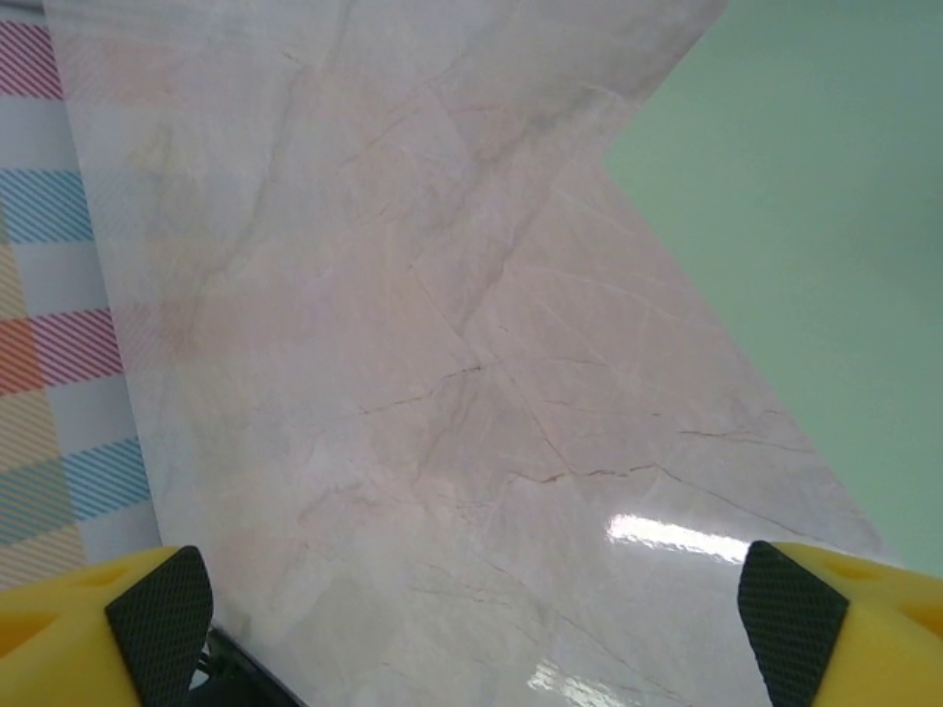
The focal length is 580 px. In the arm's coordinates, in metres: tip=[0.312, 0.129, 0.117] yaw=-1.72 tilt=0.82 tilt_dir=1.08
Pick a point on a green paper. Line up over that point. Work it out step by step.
Green paper: pixel (781, 162)
Spot straight below the gripper: (737, 417)
Gap right in the image ≈ 0.007 m
Gap up in the image ≈ 0.069 m
Image right, in the arm's axes = (cos(yaw), sin(yaw)) = (cos(-1.72), sin(-1.72)) = (-0.149, -0.989)
Image up, in the arm's axes = (-sin(yaw), cos(yaw)) = (0.989, -0.149)
Move = gap right × image right + gap up × image up = 0.007 × (-0.149, -0.989) + 0.069 × (0.989, -0.149) = (0.067, -0.017) m
Goal = tip + move = (0.312, 0.129) + (0.067, -0.017) = (0.379, 0.112) m
Length of the move = √(0.067² + (-0.017)²) = 0.069 m
Already lined up (within 0.02 m)? 0.069 ≥ 0.02, so no
